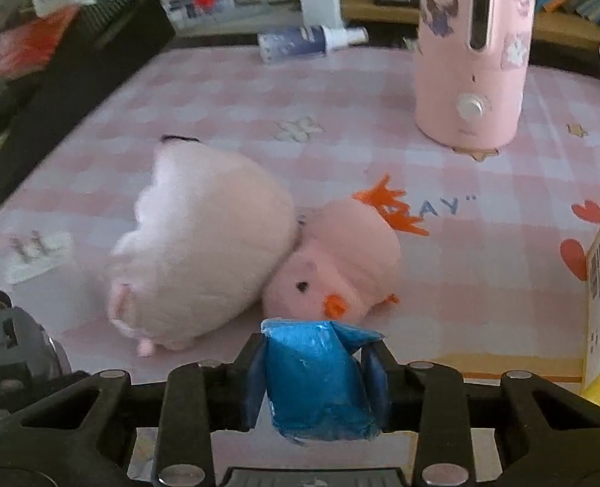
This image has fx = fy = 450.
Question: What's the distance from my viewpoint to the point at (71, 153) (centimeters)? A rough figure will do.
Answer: 39 centimeters

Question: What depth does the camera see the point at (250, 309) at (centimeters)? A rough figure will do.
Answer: 24 centimeters

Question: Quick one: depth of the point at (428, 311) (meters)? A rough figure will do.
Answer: 0.23 meters

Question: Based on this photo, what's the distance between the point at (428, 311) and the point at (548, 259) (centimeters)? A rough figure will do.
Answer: 9 centimeters

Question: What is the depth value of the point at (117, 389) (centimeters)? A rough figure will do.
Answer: 8 centimeters

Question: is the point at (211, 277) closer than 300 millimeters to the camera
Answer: yes

